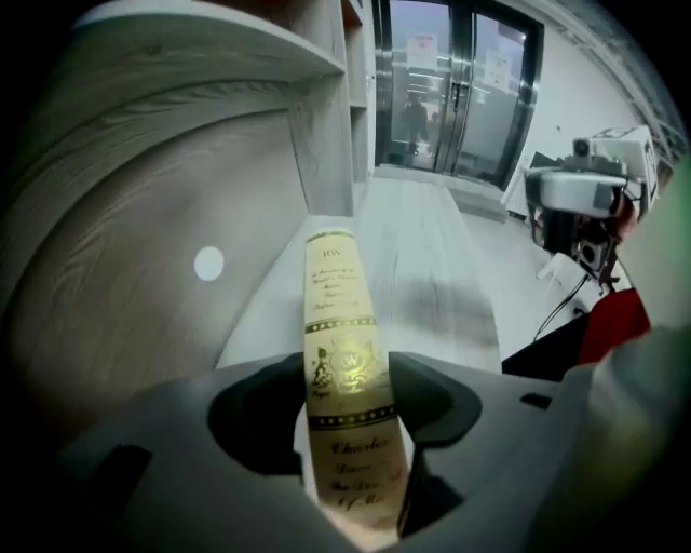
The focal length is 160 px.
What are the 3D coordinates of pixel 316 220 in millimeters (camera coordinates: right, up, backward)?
(-82, 146, -416)

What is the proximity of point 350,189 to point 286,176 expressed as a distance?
0.146 metres

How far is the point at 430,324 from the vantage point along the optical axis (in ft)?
0.741

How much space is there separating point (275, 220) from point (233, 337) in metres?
0.234

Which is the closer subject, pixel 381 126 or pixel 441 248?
pixel 441 248

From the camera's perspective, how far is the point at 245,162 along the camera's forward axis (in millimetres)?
197

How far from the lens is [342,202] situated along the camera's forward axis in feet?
1.265

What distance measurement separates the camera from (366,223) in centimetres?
39.9

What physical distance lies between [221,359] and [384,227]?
1.399ft

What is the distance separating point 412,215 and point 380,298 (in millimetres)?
290

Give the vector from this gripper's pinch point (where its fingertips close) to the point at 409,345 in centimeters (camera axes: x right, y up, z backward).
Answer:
(7.9, -4.4, -9.9)

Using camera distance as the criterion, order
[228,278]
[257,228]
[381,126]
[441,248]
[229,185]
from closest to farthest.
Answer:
[229,185] < [228,278] < [257,228] < [441,248] < [381,126]

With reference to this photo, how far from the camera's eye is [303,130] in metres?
0.262

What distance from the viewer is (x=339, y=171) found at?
1.065 feet

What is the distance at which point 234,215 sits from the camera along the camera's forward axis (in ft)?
0.683

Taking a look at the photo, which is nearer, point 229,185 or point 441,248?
point 229,185

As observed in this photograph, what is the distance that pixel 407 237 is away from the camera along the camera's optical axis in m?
0.360

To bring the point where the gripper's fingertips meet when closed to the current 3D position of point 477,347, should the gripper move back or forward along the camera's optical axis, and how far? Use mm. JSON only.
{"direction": "forward", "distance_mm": 85}

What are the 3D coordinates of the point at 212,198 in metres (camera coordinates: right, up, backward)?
(-0.176, 0.101, -0.164)

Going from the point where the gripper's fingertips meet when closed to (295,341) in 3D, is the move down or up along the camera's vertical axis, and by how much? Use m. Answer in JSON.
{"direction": "down", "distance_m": 0.044}

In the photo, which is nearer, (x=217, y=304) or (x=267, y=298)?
(x=217, y=304)

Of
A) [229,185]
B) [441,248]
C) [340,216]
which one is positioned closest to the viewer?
[229,185]

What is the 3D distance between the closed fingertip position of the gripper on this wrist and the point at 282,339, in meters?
0.162

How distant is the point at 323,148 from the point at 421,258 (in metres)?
0.309

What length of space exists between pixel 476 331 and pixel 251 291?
1.279 ft

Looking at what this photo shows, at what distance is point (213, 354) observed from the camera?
0.195 m

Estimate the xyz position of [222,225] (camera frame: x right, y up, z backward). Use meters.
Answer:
(-0.176, 0.071, -0.192)
